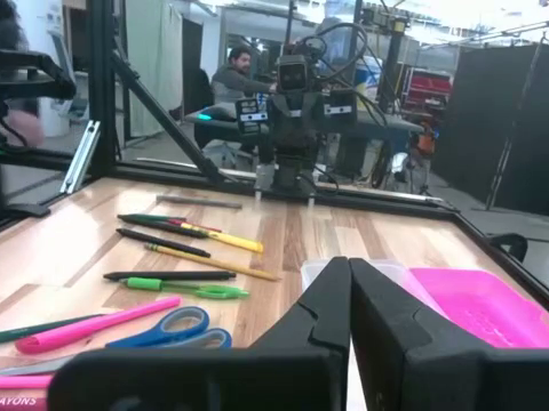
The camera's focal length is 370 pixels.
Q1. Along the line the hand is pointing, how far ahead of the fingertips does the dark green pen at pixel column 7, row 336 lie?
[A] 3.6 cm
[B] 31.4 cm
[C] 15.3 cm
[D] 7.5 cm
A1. C

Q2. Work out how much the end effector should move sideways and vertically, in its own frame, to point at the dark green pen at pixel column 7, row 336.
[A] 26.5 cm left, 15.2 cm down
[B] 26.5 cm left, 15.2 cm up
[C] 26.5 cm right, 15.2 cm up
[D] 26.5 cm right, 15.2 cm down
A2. A

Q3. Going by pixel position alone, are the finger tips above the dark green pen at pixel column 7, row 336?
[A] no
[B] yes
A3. B

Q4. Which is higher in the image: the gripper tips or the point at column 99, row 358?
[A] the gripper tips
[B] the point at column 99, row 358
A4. A

